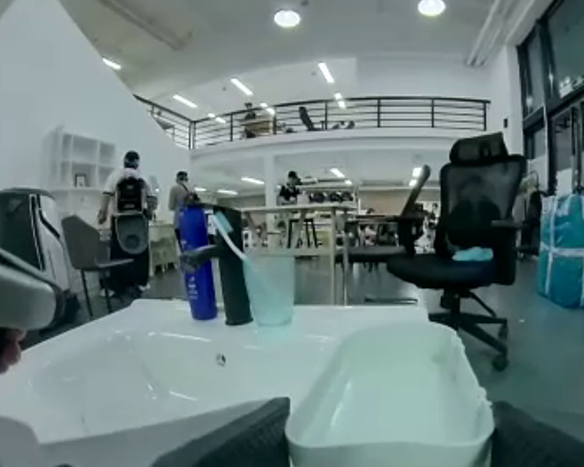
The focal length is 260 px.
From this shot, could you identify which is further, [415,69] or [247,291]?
[415,69]

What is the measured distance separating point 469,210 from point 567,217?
3.273 feet

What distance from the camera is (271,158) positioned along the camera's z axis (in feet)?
20.219

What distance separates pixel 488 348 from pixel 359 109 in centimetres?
562.5

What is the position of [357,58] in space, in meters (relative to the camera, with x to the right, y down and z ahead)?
(1.160, -3.875, 5.308)

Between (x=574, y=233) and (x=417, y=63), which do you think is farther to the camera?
(x=417, y=63)

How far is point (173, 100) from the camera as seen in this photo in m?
7.110

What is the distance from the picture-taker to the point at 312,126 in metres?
5.970

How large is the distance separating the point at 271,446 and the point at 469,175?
5.033ft

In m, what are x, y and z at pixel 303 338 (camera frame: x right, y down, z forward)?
(0.010, 0.143, 0.353)

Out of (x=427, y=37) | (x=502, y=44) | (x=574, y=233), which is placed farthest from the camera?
(x=427, y=37)

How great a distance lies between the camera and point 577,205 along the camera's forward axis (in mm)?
1129

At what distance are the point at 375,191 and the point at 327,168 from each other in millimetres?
1220

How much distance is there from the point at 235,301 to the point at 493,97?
20.600 ft

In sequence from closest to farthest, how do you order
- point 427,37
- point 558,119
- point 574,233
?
1. point 574,233
2. point 558,119
3. point 427,37

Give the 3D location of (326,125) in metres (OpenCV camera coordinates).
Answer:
(0.639, -2.374, 5.727)

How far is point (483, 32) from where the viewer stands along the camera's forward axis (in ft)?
11.579

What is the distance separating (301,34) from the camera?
5204mm

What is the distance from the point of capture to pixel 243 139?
246.58 inches

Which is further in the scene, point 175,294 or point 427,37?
point 427,37

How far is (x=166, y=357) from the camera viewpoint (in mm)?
384

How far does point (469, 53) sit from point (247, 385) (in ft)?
21.904

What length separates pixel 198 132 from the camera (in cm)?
698.2
